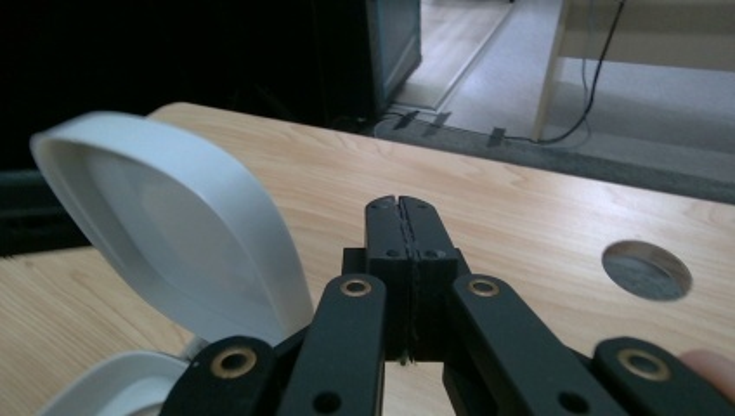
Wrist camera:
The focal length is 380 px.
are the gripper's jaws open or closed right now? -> closed
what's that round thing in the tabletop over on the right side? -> a round hole
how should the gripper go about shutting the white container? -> push the raised lid gently from behind so it swings down on its hinge.
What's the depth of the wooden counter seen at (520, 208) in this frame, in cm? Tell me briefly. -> Looks like 30cm.
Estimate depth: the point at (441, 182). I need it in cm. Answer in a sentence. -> I'd estimate 33cm.
